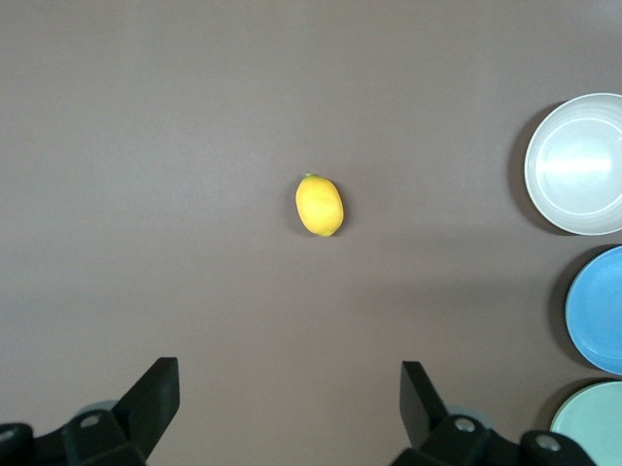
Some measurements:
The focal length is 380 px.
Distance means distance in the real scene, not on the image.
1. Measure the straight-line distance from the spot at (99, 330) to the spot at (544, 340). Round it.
It's about 70cm.
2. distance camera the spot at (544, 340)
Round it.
It's 58cm away.
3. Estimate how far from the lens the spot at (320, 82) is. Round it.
About 55cm.
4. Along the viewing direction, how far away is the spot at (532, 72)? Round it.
I'd estimate 54cm.
